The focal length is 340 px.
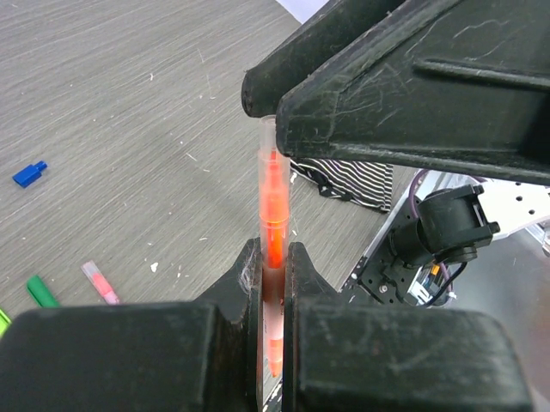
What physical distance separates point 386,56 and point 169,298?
1.158ft

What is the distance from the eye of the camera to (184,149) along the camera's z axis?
0.45 meters

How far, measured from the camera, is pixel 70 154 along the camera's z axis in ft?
1.28

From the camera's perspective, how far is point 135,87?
1.502 ft

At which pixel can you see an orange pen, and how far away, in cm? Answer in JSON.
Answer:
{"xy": [273, 215], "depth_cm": 10.6}

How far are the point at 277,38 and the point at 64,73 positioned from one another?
35.3 centimetres

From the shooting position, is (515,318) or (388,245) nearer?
(388,245)

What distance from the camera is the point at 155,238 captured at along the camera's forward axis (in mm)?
389

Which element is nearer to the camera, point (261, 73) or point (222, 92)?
point (261, 73)

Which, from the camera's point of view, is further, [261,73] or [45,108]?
[45,108]

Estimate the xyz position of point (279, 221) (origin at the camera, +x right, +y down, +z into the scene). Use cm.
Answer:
(0.1, 0.5, 10.8)

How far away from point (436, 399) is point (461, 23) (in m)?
0.08

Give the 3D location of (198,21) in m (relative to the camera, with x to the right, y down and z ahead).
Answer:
(-0.126, -0.308, 0.551)

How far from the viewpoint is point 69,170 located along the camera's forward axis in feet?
1.25

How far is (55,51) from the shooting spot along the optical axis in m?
0.43

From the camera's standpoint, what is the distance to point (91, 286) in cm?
34.5

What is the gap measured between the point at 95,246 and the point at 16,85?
224 millimetres

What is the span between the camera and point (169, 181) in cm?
42.2
